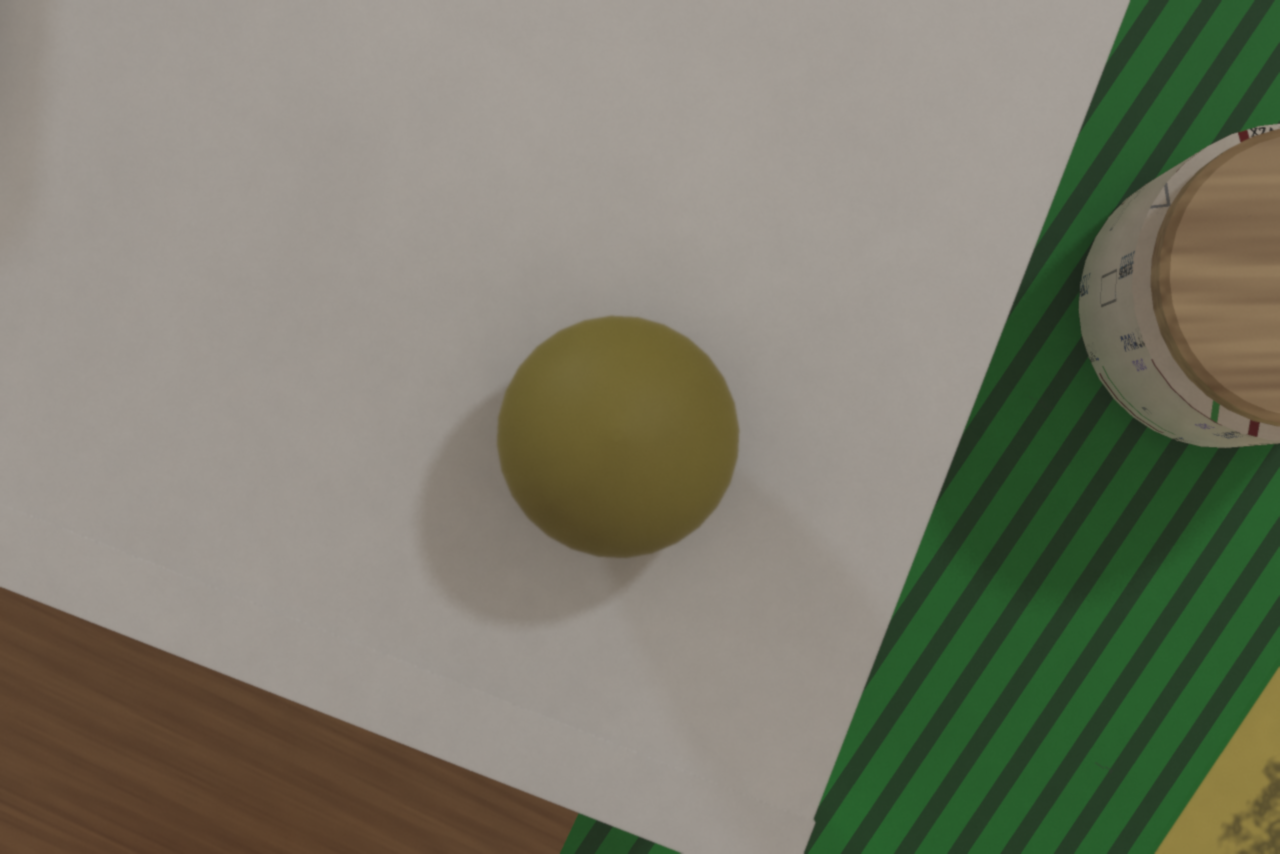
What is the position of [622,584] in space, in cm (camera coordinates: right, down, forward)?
(-0.3, 2.7, 47.9)

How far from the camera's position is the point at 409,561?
47.9cm

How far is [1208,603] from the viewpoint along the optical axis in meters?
0.733

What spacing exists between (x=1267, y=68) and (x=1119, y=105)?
0.132 ft

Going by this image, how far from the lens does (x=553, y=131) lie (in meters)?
0.481

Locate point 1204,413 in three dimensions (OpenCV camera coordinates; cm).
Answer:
(13.1, -0.3, 64.9)

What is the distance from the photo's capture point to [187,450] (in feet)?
1.573

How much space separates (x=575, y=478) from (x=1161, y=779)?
335 millimetres

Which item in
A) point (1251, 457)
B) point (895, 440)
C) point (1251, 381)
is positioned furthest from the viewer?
point (1251, 457)

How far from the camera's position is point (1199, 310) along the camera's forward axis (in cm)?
63.0

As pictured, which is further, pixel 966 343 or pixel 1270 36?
pixel 1270 36

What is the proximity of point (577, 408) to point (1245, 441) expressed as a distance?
0.278 m

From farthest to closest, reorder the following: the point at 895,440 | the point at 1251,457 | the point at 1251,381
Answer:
1. the point at 1251,457
2. the point at 1251,381
3. the point at 895,440

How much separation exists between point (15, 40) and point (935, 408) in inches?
6.70

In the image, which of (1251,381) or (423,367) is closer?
(423,367)

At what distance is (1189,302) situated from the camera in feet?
2.067

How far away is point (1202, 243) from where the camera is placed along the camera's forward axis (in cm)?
63.0

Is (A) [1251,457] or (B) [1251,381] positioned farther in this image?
(A) [1251,457]

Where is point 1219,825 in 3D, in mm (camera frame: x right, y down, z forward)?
(341, 234, 1646)

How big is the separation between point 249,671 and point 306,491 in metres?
0.032

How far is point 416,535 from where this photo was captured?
479 mm

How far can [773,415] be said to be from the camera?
18.89 inches

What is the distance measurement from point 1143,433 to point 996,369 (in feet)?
0.138
